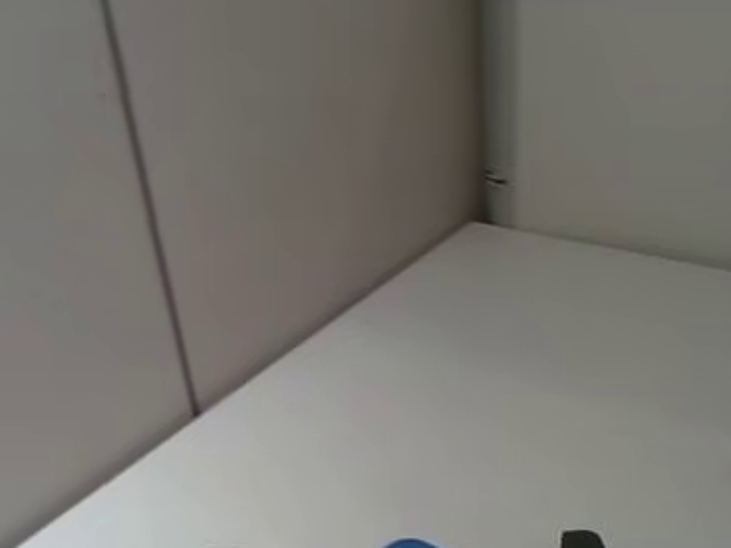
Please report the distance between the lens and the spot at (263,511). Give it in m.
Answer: It's 0.488 meters away.
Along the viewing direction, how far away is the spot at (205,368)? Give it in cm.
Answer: About 58.8 centimeters.
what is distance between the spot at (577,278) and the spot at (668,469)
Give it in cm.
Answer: It's about 27.0 centimeters.
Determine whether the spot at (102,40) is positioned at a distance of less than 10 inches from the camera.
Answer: no
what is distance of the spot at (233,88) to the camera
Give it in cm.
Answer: 55.6 centimeters from the camera.
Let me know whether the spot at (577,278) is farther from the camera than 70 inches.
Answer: no
